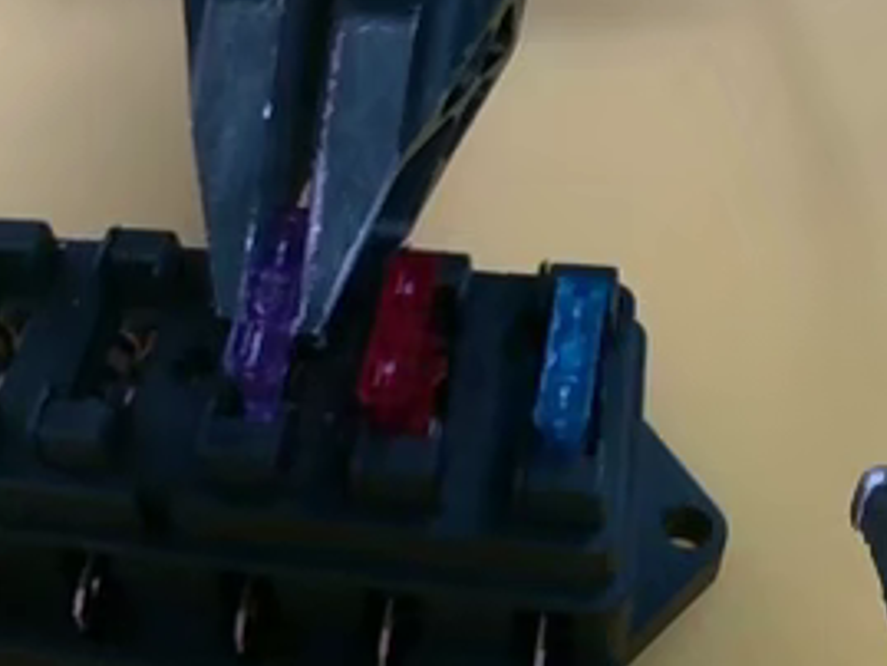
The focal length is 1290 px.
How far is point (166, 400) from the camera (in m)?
0.132
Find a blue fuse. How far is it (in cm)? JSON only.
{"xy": [575, 344], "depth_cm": 12.1}
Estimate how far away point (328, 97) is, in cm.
12.4
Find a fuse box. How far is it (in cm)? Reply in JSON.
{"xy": [229, 486], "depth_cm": 12.4}
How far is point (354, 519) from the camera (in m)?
0.121
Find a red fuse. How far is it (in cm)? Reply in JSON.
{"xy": [407, 324], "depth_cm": 12.5}
